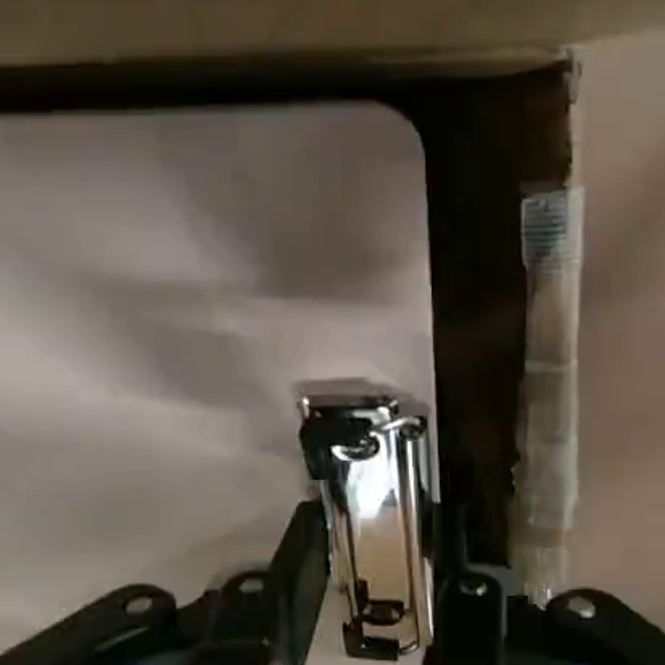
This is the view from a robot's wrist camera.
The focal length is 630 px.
Length of the metal clip (longest side) in millimeters? Digits only.
61
Is the metal clip's width under 60 millimeters?
Yes.
Tell me how far into the scene the metal clip sits, measured from the camera. Report lengths in millimeters. Digits only.
136
